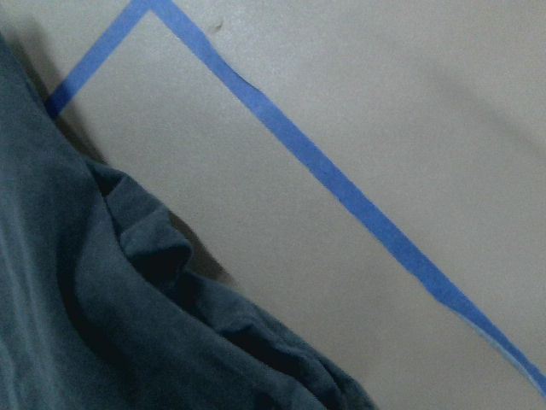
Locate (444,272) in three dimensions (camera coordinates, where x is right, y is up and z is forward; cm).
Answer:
(7.1, -2.9, 16.5)

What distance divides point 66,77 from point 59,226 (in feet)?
0.274

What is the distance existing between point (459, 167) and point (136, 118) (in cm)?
14.8

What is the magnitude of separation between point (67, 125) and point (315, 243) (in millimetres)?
136

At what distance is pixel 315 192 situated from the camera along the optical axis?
17.5 centimetres

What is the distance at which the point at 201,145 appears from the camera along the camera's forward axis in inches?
7.28

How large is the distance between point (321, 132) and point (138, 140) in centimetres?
8.7

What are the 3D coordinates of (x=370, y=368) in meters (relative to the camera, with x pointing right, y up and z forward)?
(0.041, -0.071, 0.169)

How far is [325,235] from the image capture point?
0.174 m

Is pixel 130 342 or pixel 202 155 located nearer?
pixel 130 342

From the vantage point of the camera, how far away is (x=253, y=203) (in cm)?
18.0

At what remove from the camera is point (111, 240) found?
165mm

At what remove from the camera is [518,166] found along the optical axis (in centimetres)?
16.1

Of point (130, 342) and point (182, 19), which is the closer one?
point (130, 342)

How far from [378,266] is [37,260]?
5.46 inches

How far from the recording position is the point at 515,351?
0.524 feet

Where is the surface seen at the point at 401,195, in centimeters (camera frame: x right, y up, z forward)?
(5.4, 0.4, 16.9)

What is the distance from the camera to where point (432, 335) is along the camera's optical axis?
6.52 inches

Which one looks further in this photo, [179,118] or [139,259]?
[179,118]

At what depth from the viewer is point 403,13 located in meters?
0.170

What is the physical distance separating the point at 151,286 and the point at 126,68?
0.350 ft
